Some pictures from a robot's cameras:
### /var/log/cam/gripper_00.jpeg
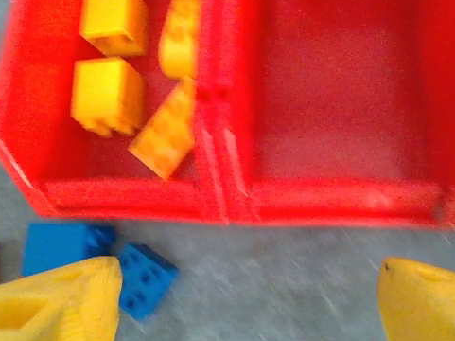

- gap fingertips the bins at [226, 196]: 9.7 cm.
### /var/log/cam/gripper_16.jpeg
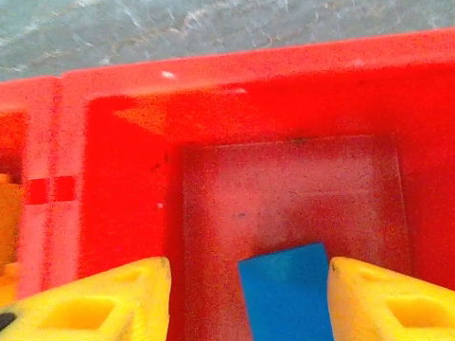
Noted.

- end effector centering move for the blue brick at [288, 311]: 1.3 cm to the right and 3.5 cm down.
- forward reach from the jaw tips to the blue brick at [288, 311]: 1.8 cm.
